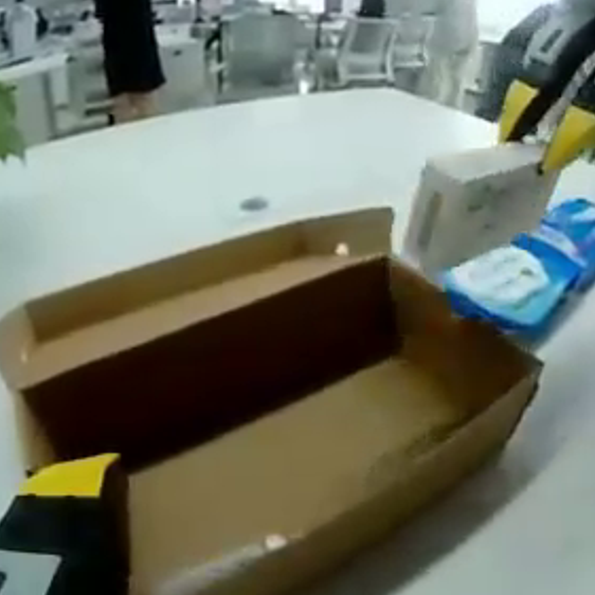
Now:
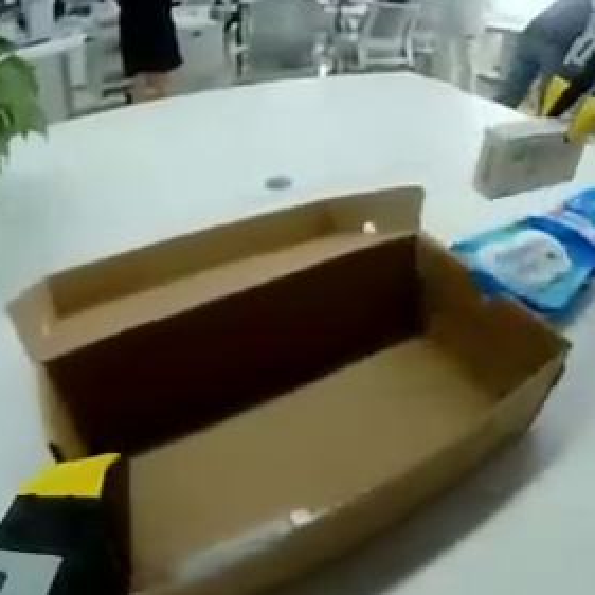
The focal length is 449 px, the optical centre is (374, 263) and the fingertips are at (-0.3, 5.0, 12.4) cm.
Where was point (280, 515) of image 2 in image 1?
[255, 540]
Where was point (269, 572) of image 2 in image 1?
out of view
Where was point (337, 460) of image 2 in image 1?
[314, 482]
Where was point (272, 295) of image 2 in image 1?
[249, 318]
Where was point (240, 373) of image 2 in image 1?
[217, 397]
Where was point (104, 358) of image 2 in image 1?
[82, 385]
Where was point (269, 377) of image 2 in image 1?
[248, 400]
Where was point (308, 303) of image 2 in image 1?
[281, 327]
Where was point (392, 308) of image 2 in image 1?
[368, 328]
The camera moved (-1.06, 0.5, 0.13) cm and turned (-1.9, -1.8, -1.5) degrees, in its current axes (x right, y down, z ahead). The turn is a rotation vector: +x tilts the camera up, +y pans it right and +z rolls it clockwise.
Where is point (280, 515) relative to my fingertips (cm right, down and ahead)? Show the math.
Match in image 1: (255, 540)
Lens distortion: too large to triangulate
Depth ≈ 23.7 cm
Right of the camera ≈ -5.7 cm
Down from the camera ≈ 15.3 cm
Offset = (right, down, depth) - fingertips = (-5.7, 15.3, 23.7) - (-0.3, 5.0, 12.4) = (-5.4, 10.3, 11.3) cm
Between the fingers? no
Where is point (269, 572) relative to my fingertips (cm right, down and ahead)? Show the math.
Match in image 1: out of view, so can't triangulate
Depth ≈ 17.3 cm
Right of the camera ≈ -5.0 cm
Down from the camera ≈ 14.8 cm
Offset = (right, down, depth) - fingertips = (-5.0, 14.8, 17.3) - (-0.3, 5.0, 12.4) = (-4.7, 9.8, 4.9) cm
Between the fingers? no
